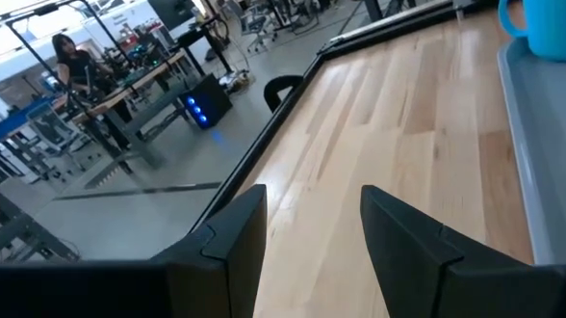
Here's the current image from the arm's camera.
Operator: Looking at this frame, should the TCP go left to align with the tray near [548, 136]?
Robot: No
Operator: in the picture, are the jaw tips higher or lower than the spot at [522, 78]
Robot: Lower
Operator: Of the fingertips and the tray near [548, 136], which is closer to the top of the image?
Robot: The tray near [548, 136]
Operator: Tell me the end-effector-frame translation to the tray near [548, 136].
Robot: Right by 8.9 in; down by 1.3 in; forward by 6.8 in
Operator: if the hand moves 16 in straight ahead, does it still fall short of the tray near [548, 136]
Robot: No
